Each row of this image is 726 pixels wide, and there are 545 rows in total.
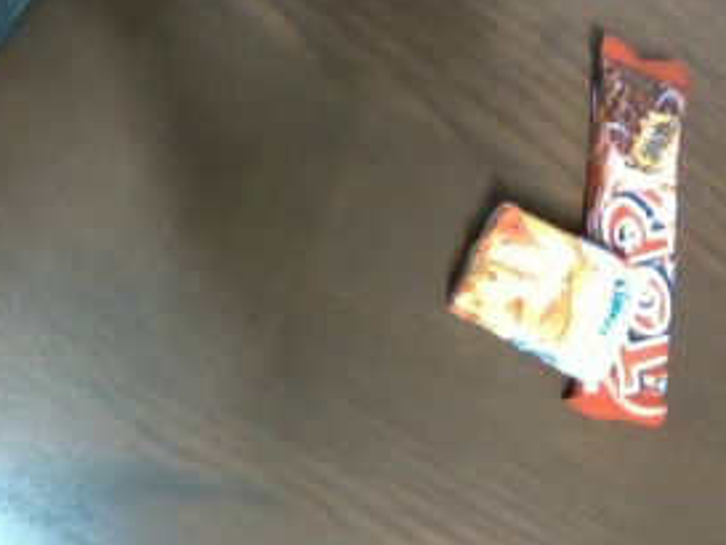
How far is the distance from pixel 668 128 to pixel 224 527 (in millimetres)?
269

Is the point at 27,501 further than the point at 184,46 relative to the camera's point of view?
No

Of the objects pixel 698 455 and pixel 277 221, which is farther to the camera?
pixel 698 455

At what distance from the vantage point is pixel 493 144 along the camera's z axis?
41.0 cm

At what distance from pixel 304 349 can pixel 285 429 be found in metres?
0.035

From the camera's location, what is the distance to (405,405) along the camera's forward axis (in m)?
0.386

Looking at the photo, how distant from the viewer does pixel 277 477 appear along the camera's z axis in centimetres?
36.6

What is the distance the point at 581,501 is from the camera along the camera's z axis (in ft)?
1.336

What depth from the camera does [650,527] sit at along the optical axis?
0.417 meters

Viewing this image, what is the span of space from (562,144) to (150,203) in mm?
198

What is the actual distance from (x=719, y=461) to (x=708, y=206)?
0.417 ft

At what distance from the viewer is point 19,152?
346 mm

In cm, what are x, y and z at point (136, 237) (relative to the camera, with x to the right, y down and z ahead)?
(-9.5, -1.5, 35.8)

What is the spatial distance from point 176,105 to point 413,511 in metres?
0.205

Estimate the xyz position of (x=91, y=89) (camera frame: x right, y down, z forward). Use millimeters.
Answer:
(-114, -77, 357)

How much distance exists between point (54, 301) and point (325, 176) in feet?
0.417

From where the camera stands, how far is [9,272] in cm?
34.1

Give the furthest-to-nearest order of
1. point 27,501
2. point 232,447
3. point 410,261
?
point 410,261 > point 232,447 > point 27,501

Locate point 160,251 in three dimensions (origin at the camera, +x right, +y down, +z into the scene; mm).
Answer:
(-85, -9, 360)

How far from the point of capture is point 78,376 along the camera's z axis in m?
0.346

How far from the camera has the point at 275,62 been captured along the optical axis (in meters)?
0.382

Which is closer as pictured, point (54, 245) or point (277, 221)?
point (54, 245)

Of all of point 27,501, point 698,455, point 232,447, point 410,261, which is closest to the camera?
point 27,501
